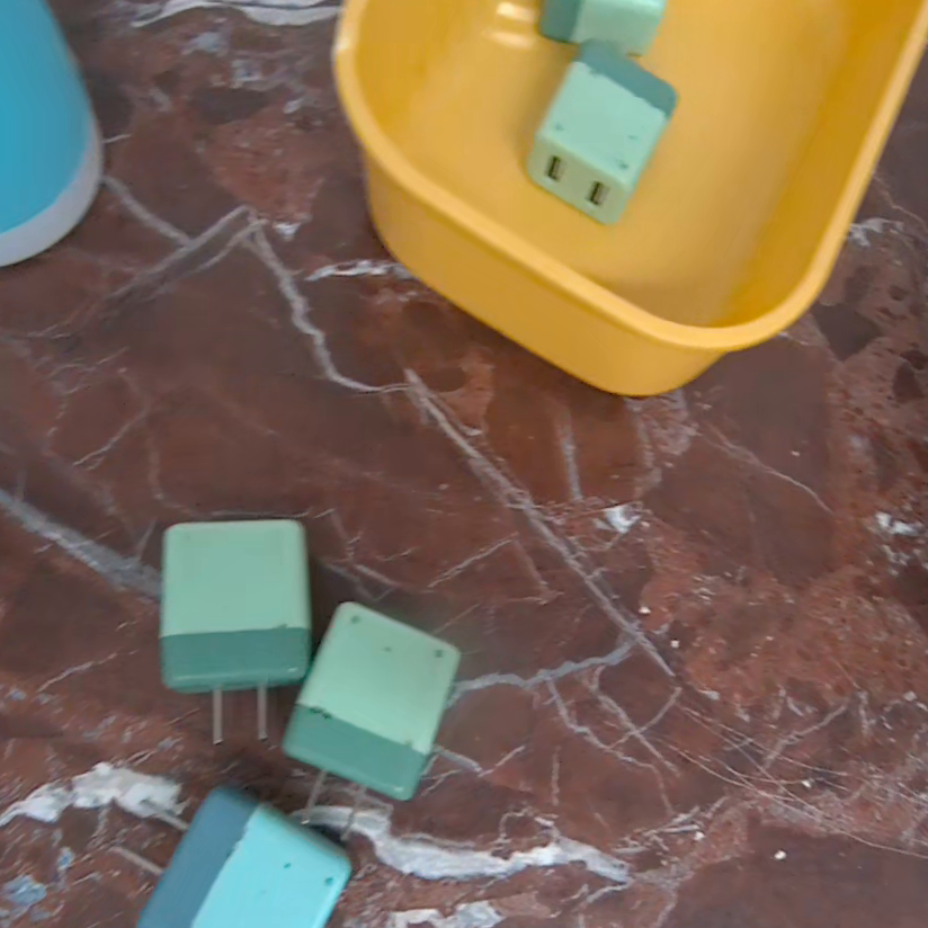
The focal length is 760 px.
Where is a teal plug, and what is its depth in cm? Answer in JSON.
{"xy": [606, 116], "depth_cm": 27.2}
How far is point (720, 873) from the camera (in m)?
0.259
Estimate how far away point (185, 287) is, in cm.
26.4
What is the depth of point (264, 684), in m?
0.224
